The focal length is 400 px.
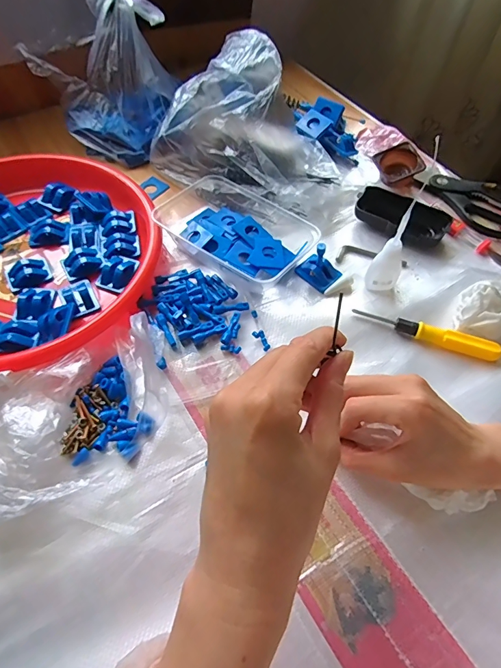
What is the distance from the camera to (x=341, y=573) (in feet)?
0.971

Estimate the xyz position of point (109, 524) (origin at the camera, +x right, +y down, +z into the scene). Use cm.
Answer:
(-11.0, 14.9, 31.2)

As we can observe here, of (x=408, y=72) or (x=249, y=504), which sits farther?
(x=408, y=72)

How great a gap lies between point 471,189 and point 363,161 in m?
0.148

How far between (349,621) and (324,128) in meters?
0.555

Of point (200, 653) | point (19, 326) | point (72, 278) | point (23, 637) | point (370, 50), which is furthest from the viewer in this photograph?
point (370, 50)

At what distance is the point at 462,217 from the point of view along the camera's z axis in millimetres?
507

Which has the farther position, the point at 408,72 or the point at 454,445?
the point at 408,72

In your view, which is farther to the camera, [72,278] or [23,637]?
[72,278]

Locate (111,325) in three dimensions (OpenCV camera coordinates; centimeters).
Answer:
(-14.0, -0.9, 40.5)

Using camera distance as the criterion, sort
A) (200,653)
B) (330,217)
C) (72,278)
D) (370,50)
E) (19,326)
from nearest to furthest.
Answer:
(200,653) < (19,326) < (72,278) < (330,217) < (370,50)

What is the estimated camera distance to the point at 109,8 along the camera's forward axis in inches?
18.39

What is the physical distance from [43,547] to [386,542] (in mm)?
262

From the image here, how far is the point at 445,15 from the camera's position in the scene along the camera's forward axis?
0.929 meters

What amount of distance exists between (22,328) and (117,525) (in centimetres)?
21.0

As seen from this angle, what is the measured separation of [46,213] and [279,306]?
31.2 cm

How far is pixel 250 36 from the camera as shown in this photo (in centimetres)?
46.4

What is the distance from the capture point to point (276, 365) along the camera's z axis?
199 mm

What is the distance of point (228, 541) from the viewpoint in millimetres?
185

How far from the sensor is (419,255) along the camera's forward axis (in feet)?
1.540

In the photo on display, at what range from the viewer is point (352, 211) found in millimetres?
502

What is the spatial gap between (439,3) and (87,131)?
2.888 feet

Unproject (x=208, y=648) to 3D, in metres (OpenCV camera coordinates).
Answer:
(-0.018, 0.138, 0.176)
